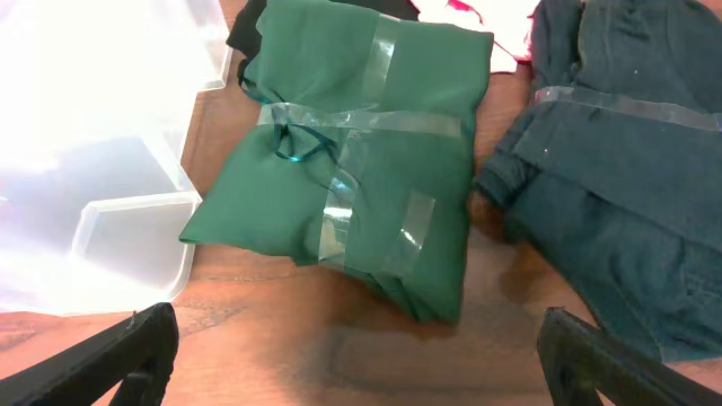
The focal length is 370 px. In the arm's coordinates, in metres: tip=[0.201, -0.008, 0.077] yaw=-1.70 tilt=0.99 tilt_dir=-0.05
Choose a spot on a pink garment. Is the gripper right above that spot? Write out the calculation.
Pink garment: at (485, 16)
Going straight down, the gripper lands at: (382, 377)
Error right in the image ≈ 0.088 m
Error up in the image ≈ 0.245 m
Image right, in the arm's axes = (cos(yaw), sin(yaw)) = (cos(-1.70), sin(-1.70)) = (-0.129, -0.992)
Image up, in the arm's axes = (-sin(yaw), cos(yaw)) = (0.992, -0.129)
Move = error right × image right + error up × image up = 0.088 × (-0.129, -0.992) + 0.245 × (0.992, -0.129) = (0.232, -0.119) m
Target = tip + move = (0.201, -0.008) + (0.232, -0.119) = (0.433, -0.127) m
Distance to move = √(0.232² + (-0.119)²) = 0.261 m
Lined up (within 0.02 m)? 0.261 ≥ 0.02, so no
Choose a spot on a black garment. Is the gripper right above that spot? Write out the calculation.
Black garment: at (600, 176)
Going straight down, the gripper lands at: (382, 377)
Error right in the image ≈ 0.109 m
Error up in the image ≈ 0.082 m
Image right, in the arm's axes = (cos(yaw), sin(yaw)) = (cos(-1.70), sin(-1.70)) = (-0.129, -0.992)
Image up, in the arm's axes = (-sin(yaw), cos(yaw)) = (0.992, -0.129)
Move = error right × image right + error up × image up = 0.109 × (-0.129, -0.992) + 0.082 × (0.992, -0.129) = (0.067, -0.119) m
Target = tip + move = (0.201, -0.008) + (0.067, -0.119) = (0.268, -0.127) m
Distance to move = √(0.067² + (-0.119)²) = 0.137 m
Lined up (within 0.02 m)? 0.137 ≥ 0.02, so no
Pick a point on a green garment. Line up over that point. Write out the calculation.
Green garment: at (260, 214)
Going straight down, the gripper lands at: (382, 377)
Error right in the image ≈ -0.051 m
Error up in the image ≈ 0.063 m
Image right, in the arm's axes = (cos(yaw), sin(yaw)) = (cos(-1.70), sin(-1.70)) = (-0.129, -0.992)
Image up, in the arm's axes = (-sin(yaw), cos(yaw)) = (0.992, -0.129)
Move = error right × image right + error up × image up = -0.051 × (-0.129, -0.992) + 0.063 × (0.992, -0.129) = (0.069, 0.042) m
Target = tip + move = (0.201, -0.008) + (0.069, 0.042) = (0.270, 0.034) m
Distance to move = √(0.069² + 0.042²) = 0.081 m
Lined up already (within 0.02 m)? 0.081 ≥ 0.02, so no
